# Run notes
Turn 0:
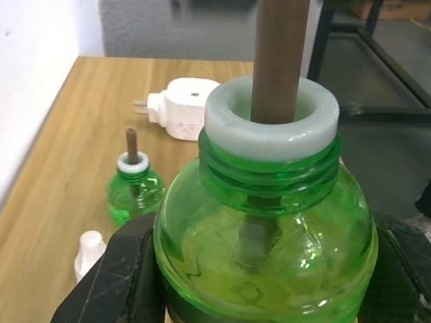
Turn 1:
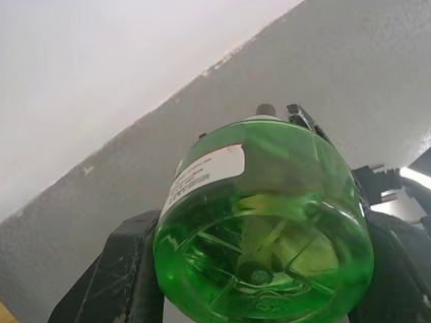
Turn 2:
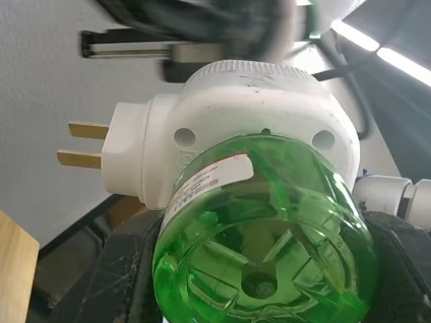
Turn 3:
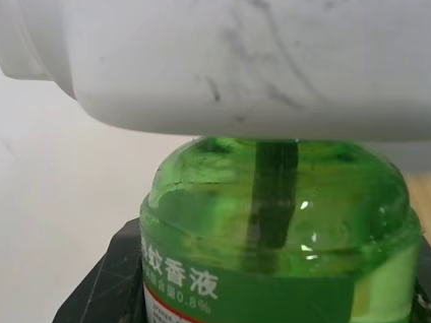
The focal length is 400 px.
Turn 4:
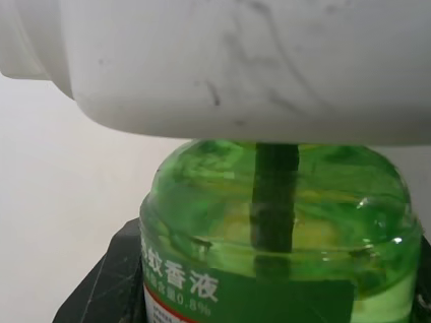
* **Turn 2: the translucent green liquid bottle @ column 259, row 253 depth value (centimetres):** 7
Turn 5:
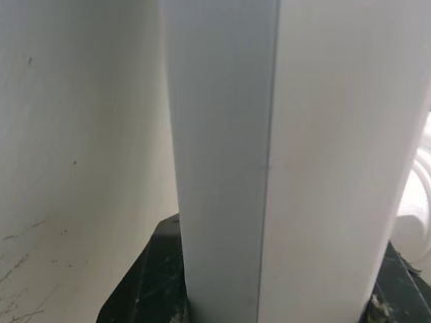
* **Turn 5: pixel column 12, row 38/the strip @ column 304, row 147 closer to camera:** strip @ column 304, row 147
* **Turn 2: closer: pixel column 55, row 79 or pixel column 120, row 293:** pixel column 120, row 293
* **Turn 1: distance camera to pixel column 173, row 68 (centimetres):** 54
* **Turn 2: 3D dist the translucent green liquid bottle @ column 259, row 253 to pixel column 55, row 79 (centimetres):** 65
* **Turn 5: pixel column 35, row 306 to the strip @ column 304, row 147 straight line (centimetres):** 9
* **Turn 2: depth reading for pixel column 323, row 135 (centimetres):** 10
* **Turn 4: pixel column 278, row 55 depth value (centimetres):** 4
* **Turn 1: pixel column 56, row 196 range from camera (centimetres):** 63
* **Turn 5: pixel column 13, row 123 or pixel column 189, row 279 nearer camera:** pixel column 189, row 279
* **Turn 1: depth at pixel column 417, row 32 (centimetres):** 74
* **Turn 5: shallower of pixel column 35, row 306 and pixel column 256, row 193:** pixel column 256, row 193
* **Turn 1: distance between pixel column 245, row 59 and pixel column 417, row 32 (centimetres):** 33
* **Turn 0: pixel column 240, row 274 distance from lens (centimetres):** 7
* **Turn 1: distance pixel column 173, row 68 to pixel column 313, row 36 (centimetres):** 28
